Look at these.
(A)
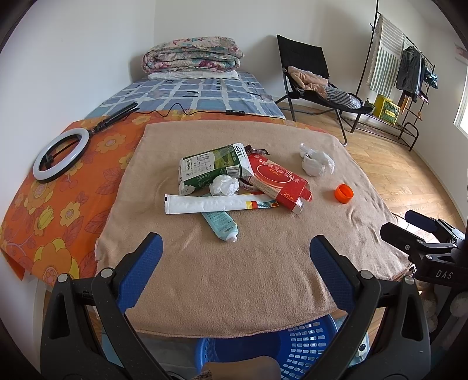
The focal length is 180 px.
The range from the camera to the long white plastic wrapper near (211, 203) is 29.0cm.
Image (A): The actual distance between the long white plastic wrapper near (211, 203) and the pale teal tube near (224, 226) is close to 4.4cm.
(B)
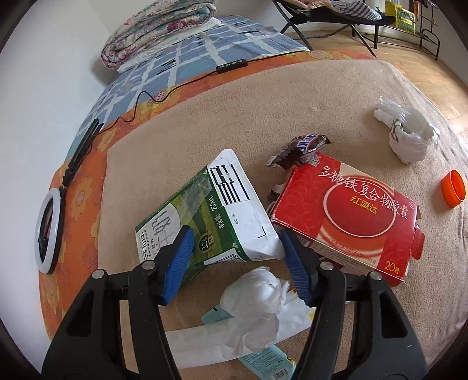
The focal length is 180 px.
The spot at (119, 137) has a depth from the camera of 32.5cm.
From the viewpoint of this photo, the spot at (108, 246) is 19.3cm away.
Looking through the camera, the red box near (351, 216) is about 11.4cm away.
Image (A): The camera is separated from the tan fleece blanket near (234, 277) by 23.2cm.
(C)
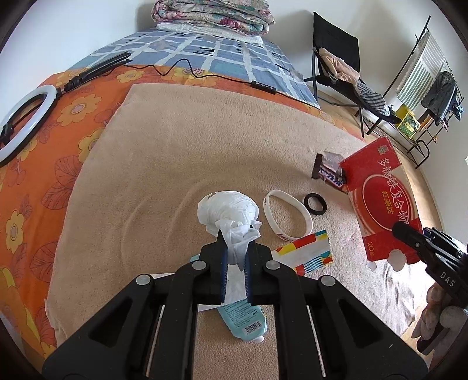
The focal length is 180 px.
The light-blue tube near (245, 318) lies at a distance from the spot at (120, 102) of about 38.0cm.
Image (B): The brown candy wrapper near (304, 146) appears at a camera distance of 14.6cm.
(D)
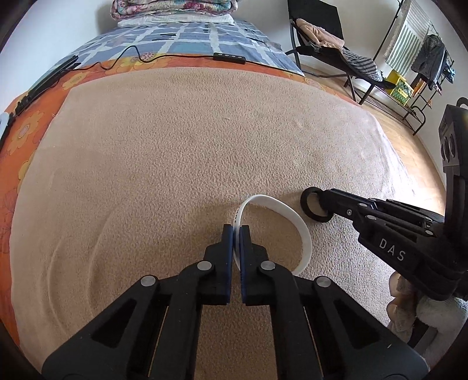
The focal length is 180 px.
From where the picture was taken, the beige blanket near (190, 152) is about 15.6cm away.
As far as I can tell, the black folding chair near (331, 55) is 57.1cm from the camera.
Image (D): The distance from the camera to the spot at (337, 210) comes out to 13.6cm.
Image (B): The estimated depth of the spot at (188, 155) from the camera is 22.1cm.
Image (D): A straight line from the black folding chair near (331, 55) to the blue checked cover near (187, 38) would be 62.1cm long.
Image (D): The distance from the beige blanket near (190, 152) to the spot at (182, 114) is 5.4cm.
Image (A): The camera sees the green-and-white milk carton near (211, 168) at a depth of 31.8cm.
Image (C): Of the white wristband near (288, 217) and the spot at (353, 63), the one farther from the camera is the spot at (353, 63).
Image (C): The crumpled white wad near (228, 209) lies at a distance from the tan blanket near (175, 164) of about 13.0cm.
